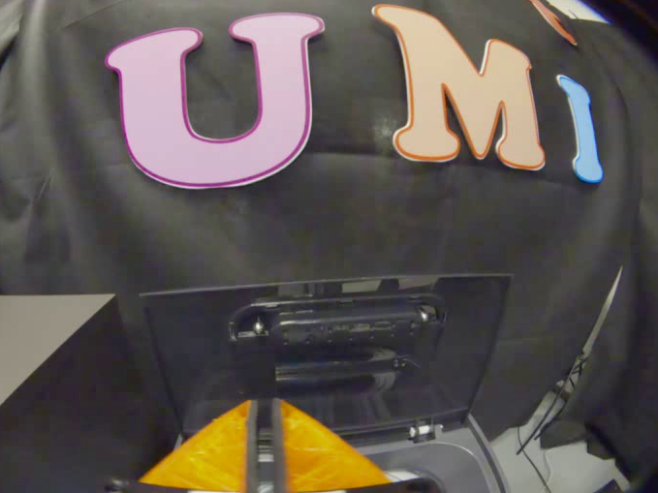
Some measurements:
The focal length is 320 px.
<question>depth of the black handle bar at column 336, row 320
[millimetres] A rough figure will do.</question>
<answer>I'd say 264 mm.</answer>
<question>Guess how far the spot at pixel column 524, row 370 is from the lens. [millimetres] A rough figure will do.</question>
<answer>About 622 mm.</answer>
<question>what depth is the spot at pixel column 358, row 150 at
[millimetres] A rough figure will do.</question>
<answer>Approximately 405 mm.</answer>
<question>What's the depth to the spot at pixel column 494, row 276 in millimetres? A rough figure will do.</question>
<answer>Its depth is about 280 mm.</answer>
